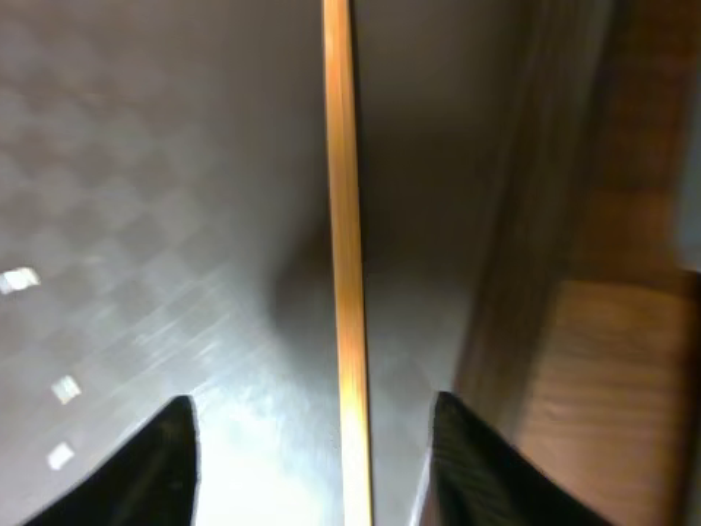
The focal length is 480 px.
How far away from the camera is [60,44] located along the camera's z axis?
0.120 m

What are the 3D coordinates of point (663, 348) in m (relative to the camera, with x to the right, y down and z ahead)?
(0.085, 0.023, 0.135)

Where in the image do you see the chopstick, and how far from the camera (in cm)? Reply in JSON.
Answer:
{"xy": [341, 219], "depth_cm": 12.6}

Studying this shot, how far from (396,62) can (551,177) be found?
51 millimetres

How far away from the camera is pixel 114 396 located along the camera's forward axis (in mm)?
130

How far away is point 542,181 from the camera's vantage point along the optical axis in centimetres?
12.8

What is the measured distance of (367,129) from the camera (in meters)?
0.125

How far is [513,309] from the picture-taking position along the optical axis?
131mm

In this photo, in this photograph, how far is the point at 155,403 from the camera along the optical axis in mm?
131

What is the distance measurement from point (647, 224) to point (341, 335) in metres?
0.087

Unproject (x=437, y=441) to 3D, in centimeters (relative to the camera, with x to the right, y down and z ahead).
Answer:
(1.7, 3.6, 9.6)

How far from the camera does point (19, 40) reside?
0.393 feet

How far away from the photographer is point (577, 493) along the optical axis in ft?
0.457

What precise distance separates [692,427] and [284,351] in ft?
0.378

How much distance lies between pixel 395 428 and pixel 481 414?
0.95 inches
